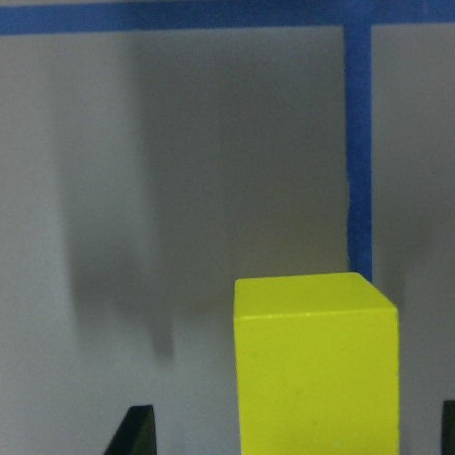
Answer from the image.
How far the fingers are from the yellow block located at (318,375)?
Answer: It measures 0.026 meters.
